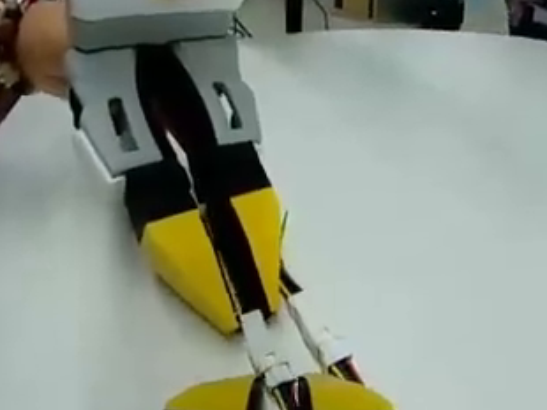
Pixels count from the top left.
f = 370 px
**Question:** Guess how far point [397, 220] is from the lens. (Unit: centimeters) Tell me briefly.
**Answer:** Somewhere near 20.1 cm.

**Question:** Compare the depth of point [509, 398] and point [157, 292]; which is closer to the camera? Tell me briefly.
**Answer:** Point [509, 398], I think.

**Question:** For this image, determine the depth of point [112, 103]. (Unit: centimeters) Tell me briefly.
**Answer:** Around 14.0 cm.

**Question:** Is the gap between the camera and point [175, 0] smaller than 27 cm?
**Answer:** yes

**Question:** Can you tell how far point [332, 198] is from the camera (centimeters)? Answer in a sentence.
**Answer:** I'd estimate 21.7 cm.

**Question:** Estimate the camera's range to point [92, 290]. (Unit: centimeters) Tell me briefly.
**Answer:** Close to 16.7 cm.

